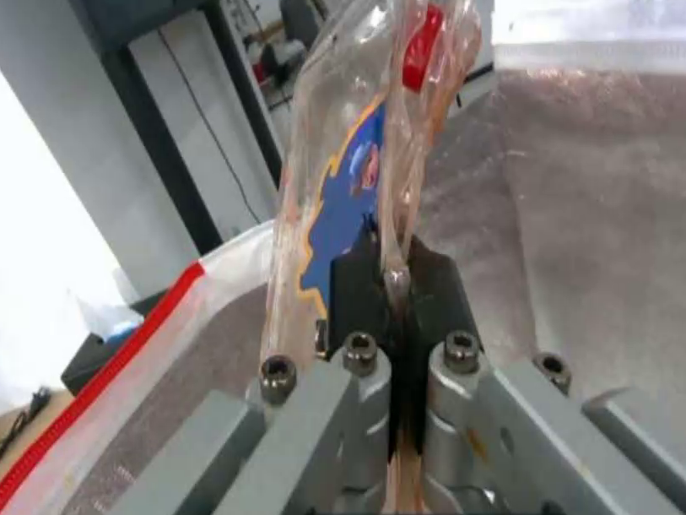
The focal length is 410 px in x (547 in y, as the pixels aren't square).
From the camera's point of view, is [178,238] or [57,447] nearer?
[57,447]

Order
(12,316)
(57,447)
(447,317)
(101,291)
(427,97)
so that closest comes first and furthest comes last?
1. (447,317)
2. (427,97)
3. (57,447)
4. (101,291)
5. (12,316)

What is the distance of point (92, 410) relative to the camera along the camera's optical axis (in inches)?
8.08

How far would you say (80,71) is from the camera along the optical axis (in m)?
0.771

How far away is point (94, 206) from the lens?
0.749 meters

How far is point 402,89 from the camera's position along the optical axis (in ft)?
0.398

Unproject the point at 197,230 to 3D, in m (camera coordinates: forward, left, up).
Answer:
(0.864, 0.307, 0.042)

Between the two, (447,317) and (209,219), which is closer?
(447,317)

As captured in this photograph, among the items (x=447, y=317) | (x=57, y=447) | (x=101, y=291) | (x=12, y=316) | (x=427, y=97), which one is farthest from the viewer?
(x=12, y=316)

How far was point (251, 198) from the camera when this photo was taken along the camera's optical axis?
1.237 meters

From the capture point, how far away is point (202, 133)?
3.524 feet

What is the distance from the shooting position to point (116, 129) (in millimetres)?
825

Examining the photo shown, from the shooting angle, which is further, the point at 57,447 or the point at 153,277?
the point at 153,277

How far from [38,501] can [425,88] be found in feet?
0.713

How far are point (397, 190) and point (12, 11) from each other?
32.91 inches

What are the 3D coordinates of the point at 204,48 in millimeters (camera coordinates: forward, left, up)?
(1147, 390, 443)

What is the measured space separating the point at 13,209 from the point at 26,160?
9.1 centimetres

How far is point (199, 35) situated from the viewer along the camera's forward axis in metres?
1.139

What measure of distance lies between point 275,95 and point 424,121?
181.9 cm

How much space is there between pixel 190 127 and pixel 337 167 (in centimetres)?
100.1

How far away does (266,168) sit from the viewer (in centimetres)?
135.6

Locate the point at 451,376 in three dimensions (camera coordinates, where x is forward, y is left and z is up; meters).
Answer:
(0.088, -0.024, -0.019)

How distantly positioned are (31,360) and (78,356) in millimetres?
234
